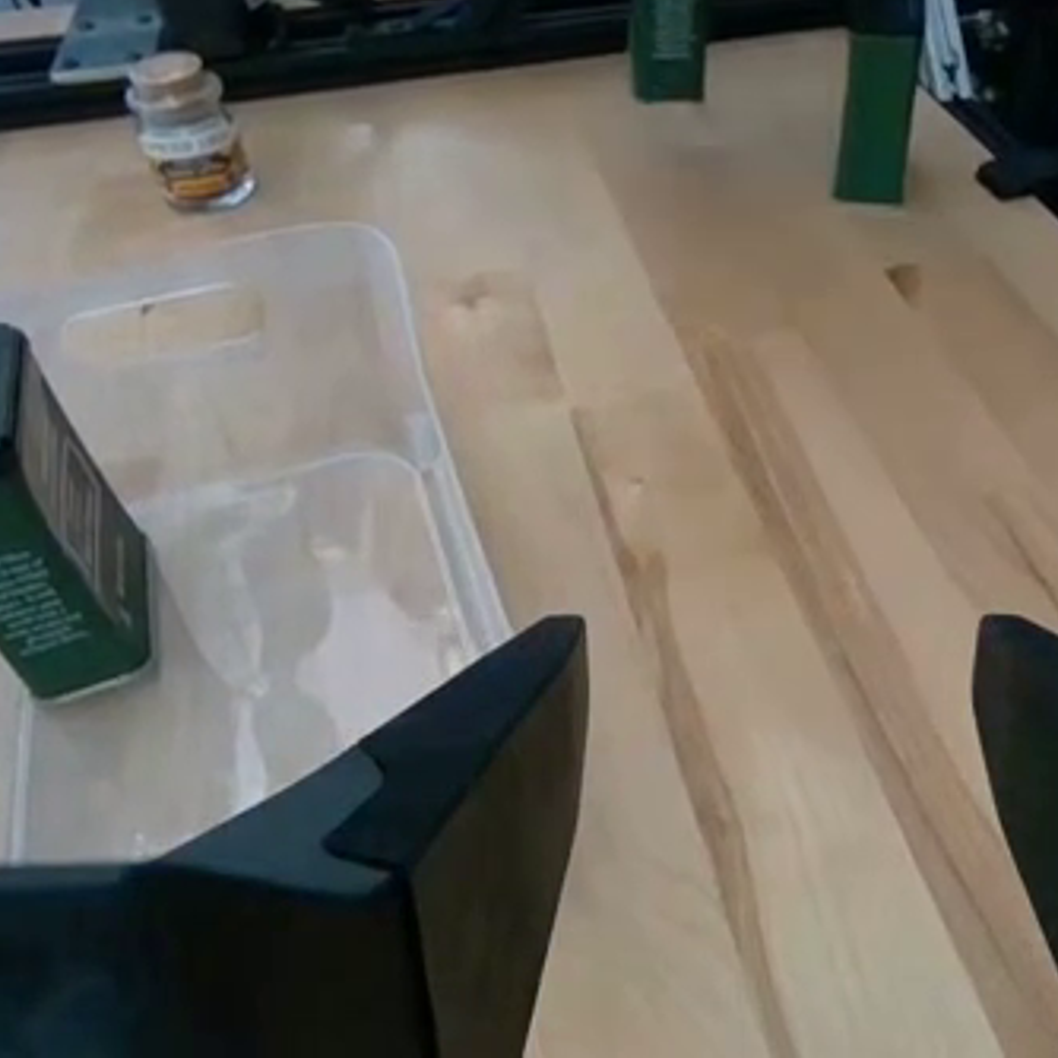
Can you tell whether the tan-lidded jar is broader than 3 in?
(A) No (B) Yes
(A) No
Please report the distance between the lens and the tan-lidded jar.
(A) 6.1 in (B) 12.4 in (C) 8.7 in (D) 17.7 in
(D) 17.7 in
